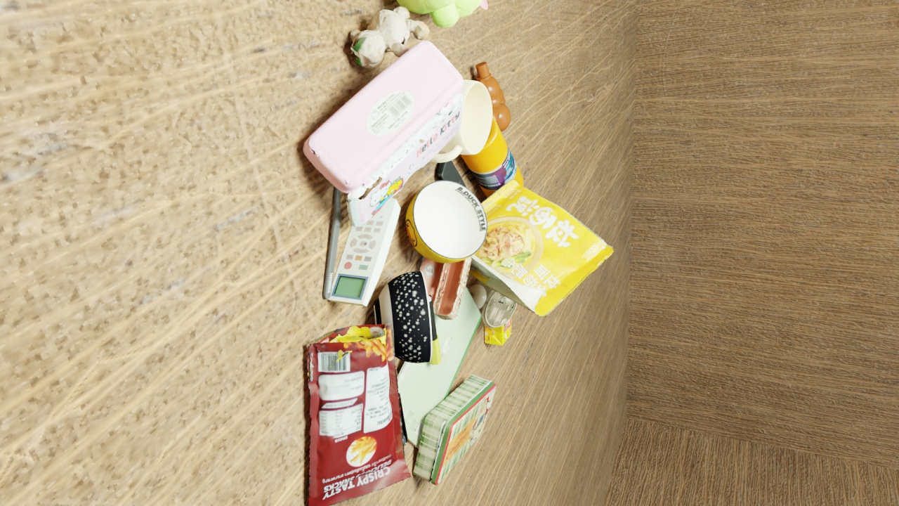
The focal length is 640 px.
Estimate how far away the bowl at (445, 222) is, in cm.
92.2
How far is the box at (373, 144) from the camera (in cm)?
73.1
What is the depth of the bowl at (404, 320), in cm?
84.3
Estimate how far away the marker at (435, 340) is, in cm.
93.4
